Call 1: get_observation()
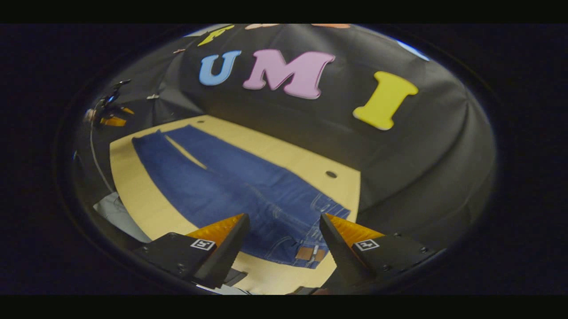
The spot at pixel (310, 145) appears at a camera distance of twenty-seven inches.
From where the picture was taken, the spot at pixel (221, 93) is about twenty-four inches away.
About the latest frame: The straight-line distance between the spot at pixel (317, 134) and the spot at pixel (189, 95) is thirty-five inches.
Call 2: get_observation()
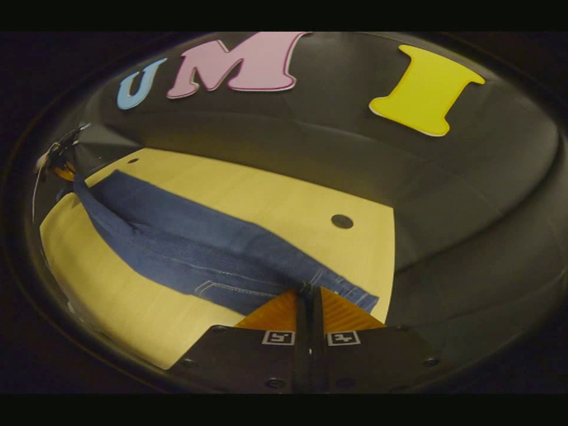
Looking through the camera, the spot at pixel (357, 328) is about three inches away.
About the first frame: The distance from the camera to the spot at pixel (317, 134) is twenty-four inches.
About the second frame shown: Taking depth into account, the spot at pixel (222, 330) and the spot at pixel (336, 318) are three inches apart.
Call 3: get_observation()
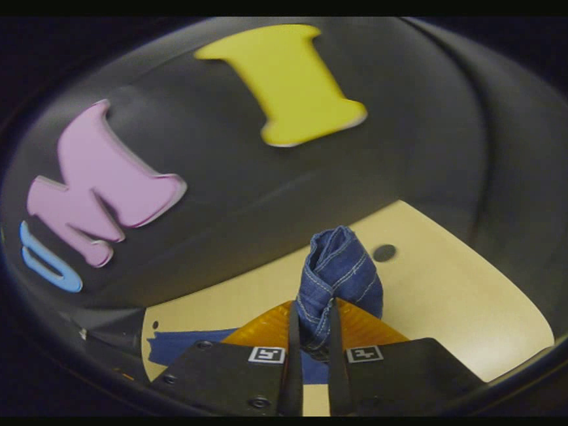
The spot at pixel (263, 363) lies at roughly two inches from the camera.
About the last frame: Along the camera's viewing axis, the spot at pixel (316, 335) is four inches out.
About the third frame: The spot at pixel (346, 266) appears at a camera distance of five inches.
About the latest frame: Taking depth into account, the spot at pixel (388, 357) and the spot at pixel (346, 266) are four inches apart.
